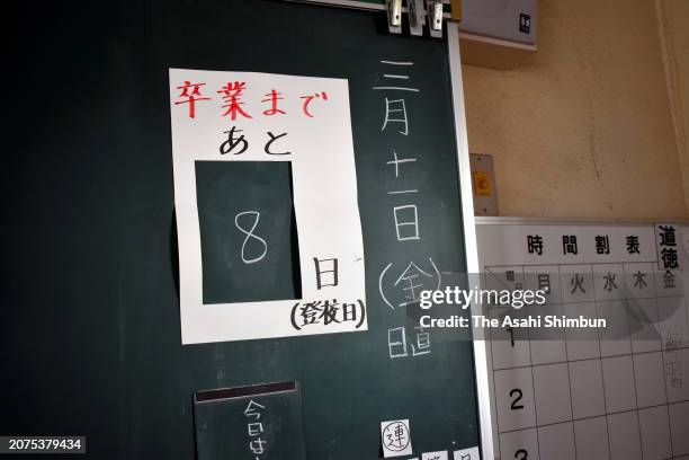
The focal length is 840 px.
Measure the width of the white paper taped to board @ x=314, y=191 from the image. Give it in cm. Roughly 28.6 cm.
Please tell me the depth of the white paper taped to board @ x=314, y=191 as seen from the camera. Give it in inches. It's roughly 53.2 in from the lens.
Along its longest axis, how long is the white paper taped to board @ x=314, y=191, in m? Around 0.420 m long.
